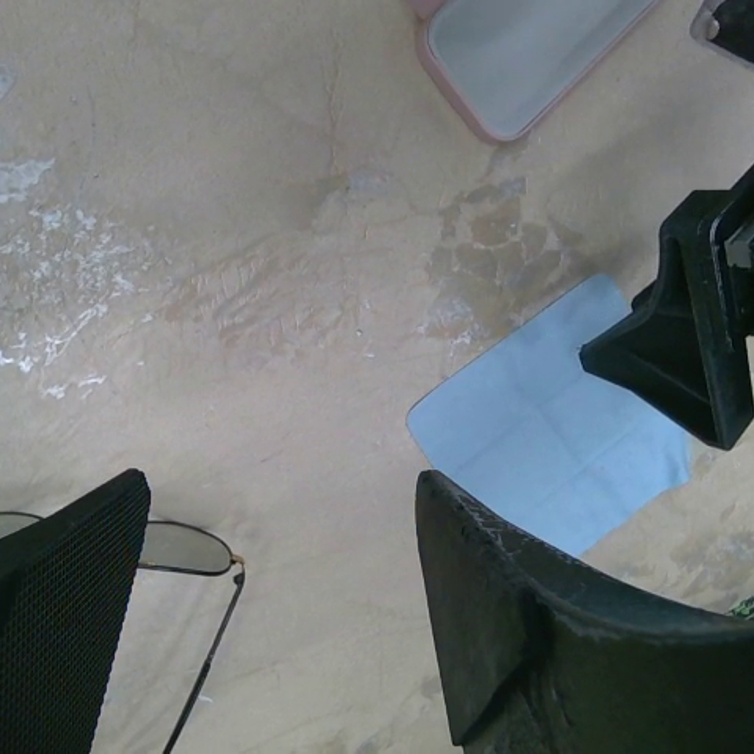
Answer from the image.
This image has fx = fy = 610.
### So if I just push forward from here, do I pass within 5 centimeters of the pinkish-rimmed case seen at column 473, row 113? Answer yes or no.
no

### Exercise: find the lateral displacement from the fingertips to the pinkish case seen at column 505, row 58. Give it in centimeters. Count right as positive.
10.0

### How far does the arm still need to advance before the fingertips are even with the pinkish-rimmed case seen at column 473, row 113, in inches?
7.9

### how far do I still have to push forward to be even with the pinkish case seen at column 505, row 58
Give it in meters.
0.227

